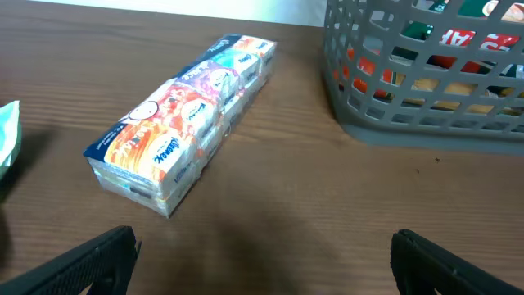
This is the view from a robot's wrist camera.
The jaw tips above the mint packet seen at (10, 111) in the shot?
no

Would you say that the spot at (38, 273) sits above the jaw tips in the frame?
no

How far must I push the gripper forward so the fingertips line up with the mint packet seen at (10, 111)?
14.8cm

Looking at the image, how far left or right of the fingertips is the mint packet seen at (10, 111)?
left: 22.0cm

